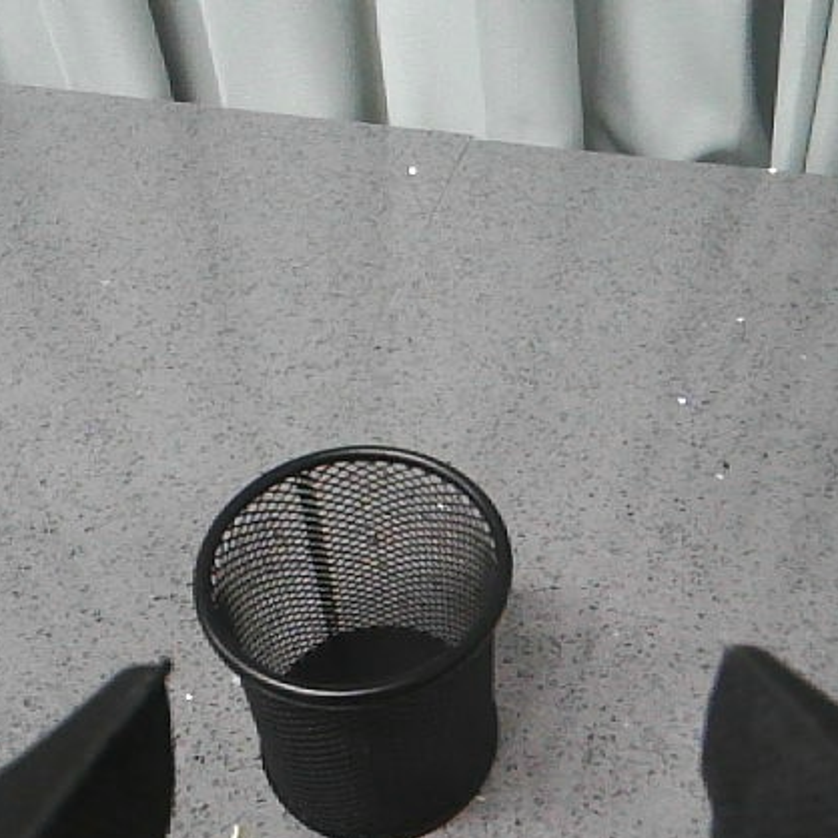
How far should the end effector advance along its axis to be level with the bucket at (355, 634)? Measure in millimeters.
approximately 214 mm

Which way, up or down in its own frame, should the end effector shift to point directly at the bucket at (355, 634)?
down

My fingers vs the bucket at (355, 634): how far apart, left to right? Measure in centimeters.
left: 3.0 cm

